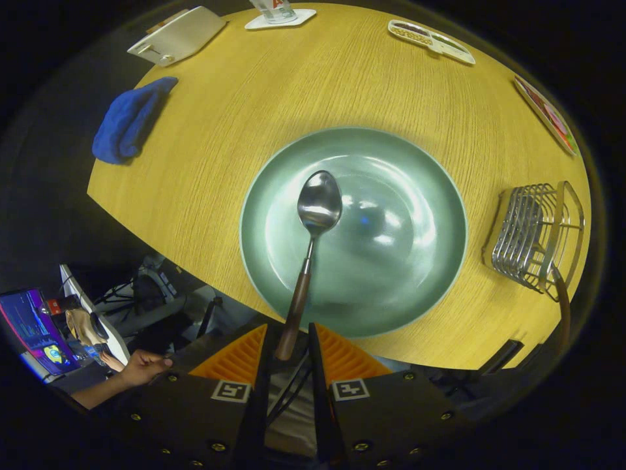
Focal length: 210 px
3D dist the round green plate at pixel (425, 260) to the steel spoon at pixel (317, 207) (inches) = 5
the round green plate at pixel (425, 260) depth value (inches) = 7
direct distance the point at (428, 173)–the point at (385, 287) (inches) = 5
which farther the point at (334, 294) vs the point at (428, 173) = point at (334, 294)
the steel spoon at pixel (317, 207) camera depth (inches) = 8
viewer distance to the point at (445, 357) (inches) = 7
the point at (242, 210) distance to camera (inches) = 7
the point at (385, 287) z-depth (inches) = 8
